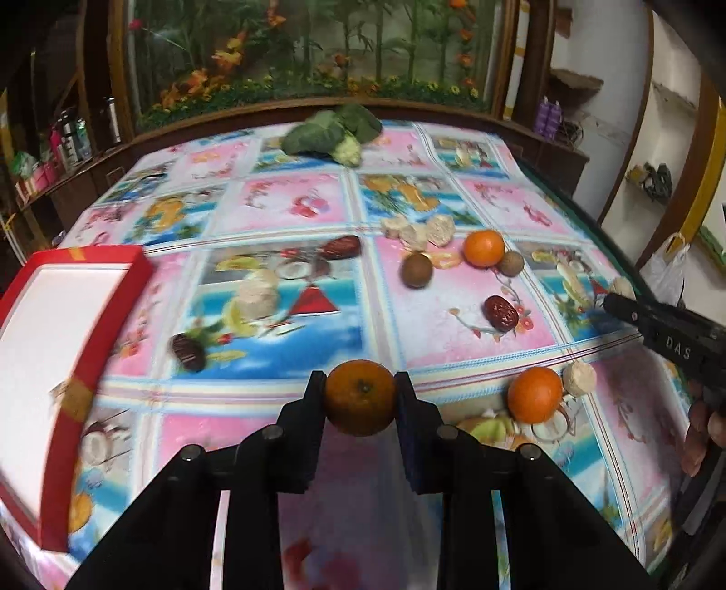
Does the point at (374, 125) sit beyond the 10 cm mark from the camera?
Yep.

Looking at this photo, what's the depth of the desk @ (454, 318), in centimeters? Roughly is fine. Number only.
18

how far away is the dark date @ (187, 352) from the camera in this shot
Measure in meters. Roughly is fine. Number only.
0.14

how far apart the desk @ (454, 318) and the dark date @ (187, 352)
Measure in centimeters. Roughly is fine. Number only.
17

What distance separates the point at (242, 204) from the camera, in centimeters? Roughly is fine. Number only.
28

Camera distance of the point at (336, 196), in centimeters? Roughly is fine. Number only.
29

